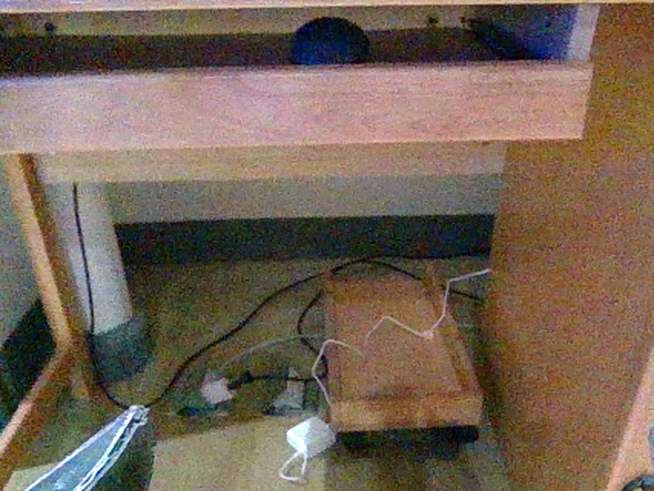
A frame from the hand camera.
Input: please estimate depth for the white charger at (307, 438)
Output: Depth: 102.9 cm.
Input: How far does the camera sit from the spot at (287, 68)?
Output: The camera is 38.5 cm from the spot at (287, 68).
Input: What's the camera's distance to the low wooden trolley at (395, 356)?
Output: Looks like 114.4 cm.
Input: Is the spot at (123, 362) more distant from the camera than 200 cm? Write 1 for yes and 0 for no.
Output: 0
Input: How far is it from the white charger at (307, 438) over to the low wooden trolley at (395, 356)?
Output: About 23.2 cm, straight-line.
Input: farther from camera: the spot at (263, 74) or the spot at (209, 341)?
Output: The spot at (209, 341), it's more distant.
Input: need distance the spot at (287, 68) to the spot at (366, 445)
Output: About 80.4 cm.
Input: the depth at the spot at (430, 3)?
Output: 36.5 cm from the camera.
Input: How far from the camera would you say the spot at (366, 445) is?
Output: About 104.0 cm.
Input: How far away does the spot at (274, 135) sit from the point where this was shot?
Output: Approximately 39.3 cm.
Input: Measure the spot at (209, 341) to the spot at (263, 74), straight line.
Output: My estimate is 104.8 cm.
